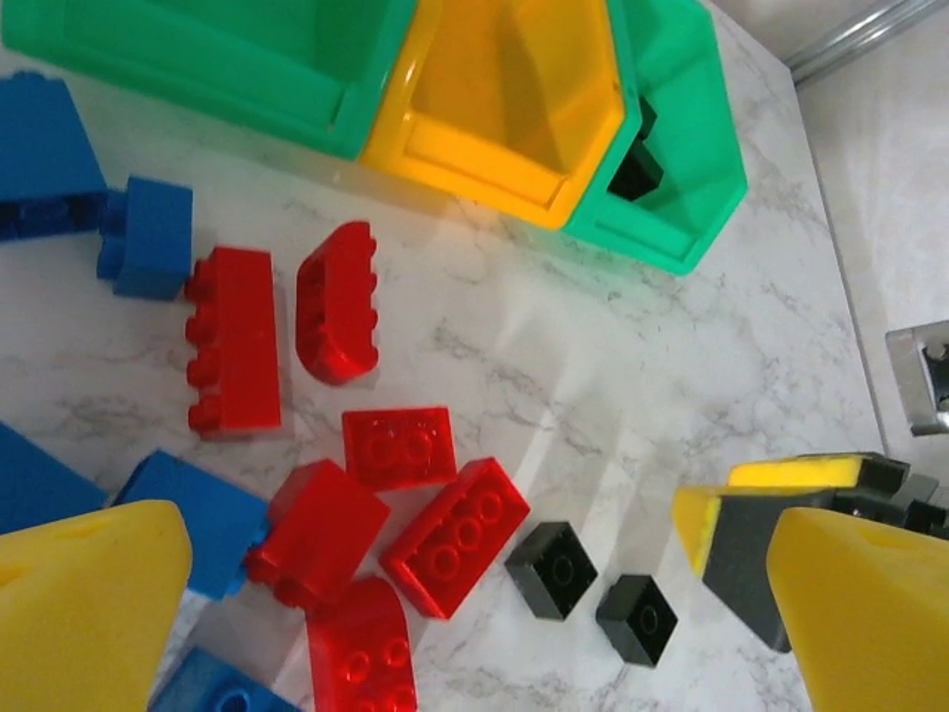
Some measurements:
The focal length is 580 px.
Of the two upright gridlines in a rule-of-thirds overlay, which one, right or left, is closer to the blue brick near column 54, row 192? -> left
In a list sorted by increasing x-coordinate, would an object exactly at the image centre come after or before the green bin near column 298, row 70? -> after
